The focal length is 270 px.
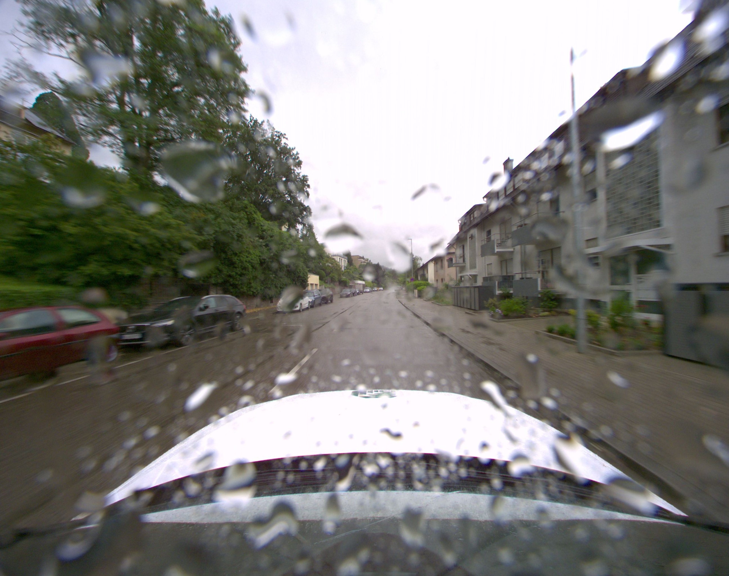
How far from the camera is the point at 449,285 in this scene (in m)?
31.9

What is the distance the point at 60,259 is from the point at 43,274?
23.5 inches

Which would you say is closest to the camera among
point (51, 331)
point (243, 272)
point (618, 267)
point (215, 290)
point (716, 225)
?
point (51, 331)

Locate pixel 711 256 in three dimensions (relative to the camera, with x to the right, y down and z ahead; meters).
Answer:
(9.33, -0.80, 7.43)

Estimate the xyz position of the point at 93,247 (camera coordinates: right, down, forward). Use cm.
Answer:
(-922, -127, 911)

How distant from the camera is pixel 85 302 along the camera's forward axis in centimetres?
889

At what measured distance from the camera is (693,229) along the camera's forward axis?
778cm

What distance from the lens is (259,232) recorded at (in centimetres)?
2449

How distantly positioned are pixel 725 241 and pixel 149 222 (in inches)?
718

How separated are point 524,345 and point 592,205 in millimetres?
8824

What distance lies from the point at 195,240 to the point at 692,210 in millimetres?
17207

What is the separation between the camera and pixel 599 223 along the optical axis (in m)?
10.4

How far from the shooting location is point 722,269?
721 cm

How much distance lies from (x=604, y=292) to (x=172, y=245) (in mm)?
16841

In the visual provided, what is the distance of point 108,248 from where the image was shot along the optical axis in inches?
370

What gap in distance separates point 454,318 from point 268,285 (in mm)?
17449

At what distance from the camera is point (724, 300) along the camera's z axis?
4.27 metres

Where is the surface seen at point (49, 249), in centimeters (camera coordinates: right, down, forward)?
(-1033, -118, 881)

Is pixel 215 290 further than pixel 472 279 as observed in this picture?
No

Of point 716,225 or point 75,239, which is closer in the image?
point 716,225

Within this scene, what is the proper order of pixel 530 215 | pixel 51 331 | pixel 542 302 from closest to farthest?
pixel 51 331, pixel 542 302, pixel 530 215

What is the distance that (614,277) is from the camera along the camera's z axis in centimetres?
988

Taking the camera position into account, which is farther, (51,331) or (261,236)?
(261,236)
